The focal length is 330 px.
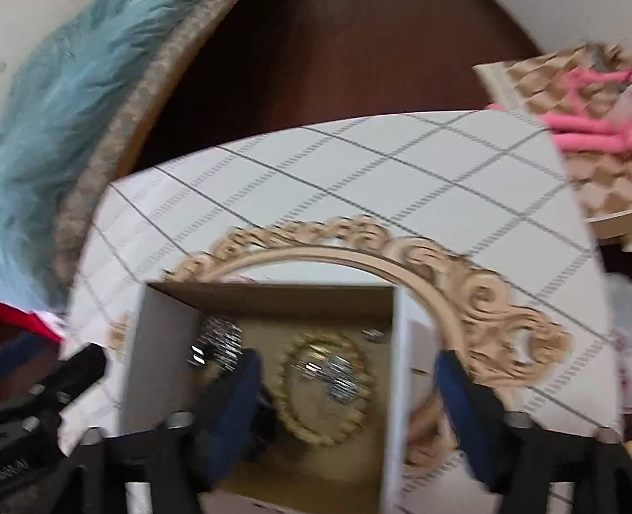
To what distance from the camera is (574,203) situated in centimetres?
20.5

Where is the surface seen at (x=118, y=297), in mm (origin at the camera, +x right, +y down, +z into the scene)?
(-219, 42, 310)

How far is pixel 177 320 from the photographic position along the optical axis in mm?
237

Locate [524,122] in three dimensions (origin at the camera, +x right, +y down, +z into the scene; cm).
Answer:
(19.8, -13.5, 24.9)

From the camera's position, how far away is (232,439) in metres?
0.08

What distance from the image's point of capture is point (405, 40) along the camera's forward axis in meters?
1.07

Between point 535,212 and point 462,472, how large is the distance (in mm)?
201

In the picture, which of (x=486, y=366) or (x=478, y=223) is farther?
(x=478, y=223)

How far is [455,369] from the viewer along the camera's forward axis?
96mm

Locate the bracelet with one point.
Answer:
(324, 393)

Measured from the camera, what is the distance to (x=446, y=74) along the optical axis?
927 mm

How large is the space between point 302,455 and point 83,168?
0.58m

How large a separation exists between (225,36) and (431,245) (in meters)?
1.95

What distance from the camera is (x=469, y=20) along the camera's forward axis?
1.05 m

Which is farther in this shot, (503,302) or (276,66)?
(276,66)

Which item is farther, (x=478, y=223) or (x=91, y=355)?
(x=478, y=223)

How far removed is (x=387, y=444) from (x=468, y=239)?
156mm

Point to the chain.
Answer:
[219, 348]

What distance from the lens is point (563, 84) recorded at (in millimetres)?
476
